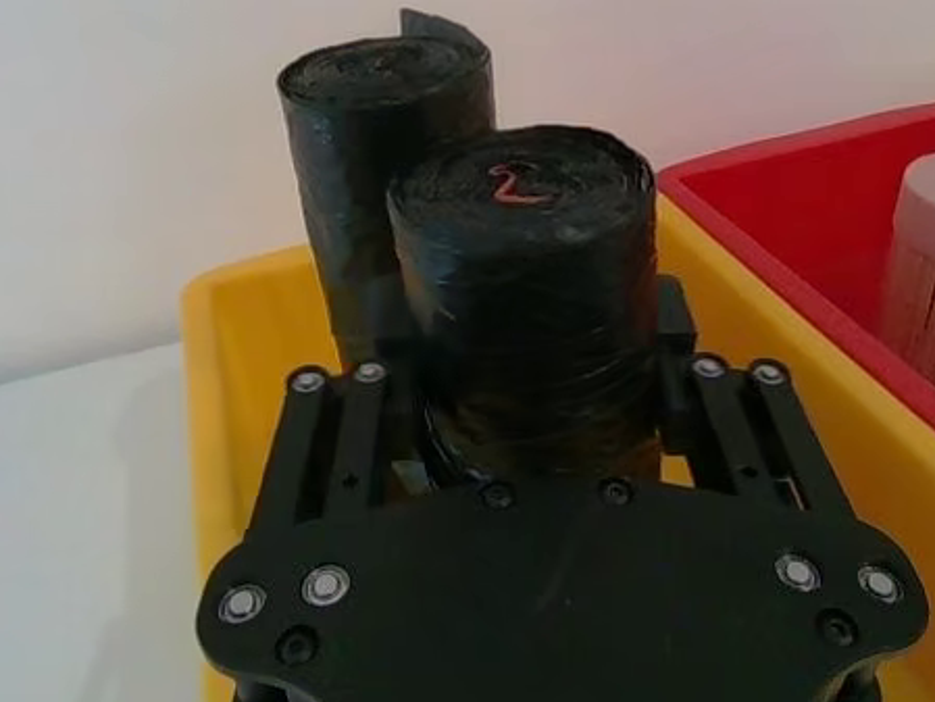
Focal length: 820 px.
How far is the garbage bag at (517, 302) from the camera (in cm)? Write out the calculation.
Physical span ~ 4.5 cm
Opposite edges: (409, 303), (655, 301)
Span in the image = sqrt((655 - 409)**2 + (303 - 301)**2) = 246 px
Depth = focal length * physical span / span in the image = 820 * 4.5 / 246 = 15.0 cm
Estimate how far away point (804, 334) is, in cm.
26.5
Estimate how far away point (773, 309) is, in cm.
27.9
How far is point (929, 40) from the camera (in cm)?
44.5
